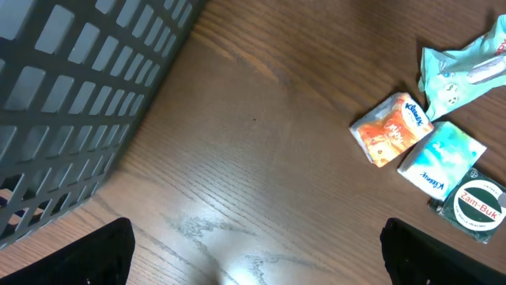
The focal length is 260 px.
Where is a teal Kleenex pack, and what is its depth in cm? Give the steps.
Pixel: (441, 158)
Opposite edges: (418, 187), (463, 132)
Apparent size = sqrt((463 - 418)^2 + (187 - 132)^2) = 71 px
Actual size: about 7.5 cm
Depth = focal length * actual size / apparent size = 260 * 7.5 / 71 = 27.5 cm
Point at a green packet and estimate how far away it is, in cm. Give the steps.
Pixel: (473, 210)
Opposite edges: (455, 226), (488, 177)
Apparent size = sqrt((488 - 455)^2 + (226 - 177)^2) = 59 px
Actual size: about 6.4 cm
Depth = focal length * actual size / apparent size = 260 * 6.4 / 59 = 28.2 cm
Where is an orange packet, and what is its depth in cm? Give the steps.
Pixel: (394, 126)
Opposite edges: (362, 148), (420, 107)
Apparent size = sqrt((420 - 362)^2 + (148 - 107)^2) = 71 px
Actual size: about 7.5 cm
Depth = focal length * actual size / apparent size = 260 * 7.5 / 71 = 27.5 cm
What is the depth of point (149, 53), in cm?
24.0
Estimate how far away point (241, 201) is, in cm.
31.9
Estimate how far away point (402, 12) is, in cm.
30.1
